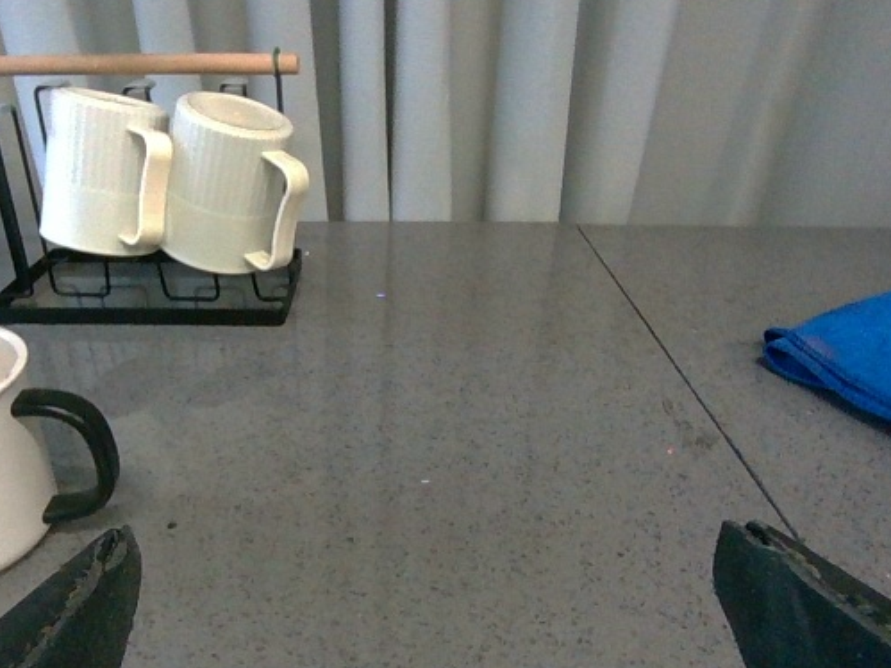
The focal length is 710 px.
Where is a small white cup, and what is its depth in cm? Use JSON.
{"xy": [109, 149], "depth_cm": 42.0}
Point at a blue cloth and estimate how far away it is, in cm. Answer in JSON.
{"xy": [856, 350], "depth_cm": 41.1}
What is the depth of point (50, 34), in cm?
61.2
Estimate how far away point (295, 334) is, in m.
0.485
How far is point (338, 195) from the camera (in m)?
0.699
